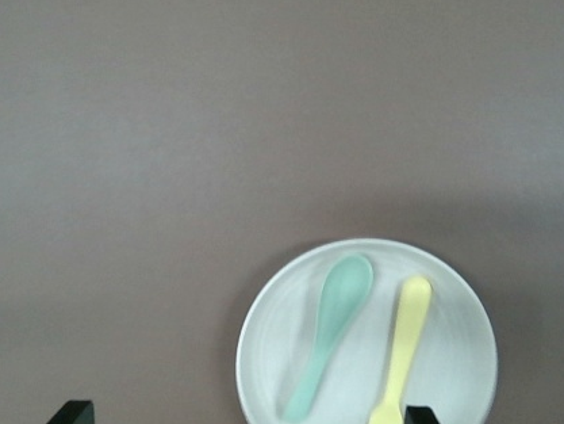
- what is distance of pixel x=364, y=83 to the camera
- Close to 40.8 cm.
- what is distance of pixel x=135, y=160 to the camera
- Close to 41.2 cm.
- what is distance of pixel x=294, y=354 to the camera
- Close to 41.8 cm.
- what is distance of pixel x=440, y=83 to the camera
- Close to 40.8 cm.
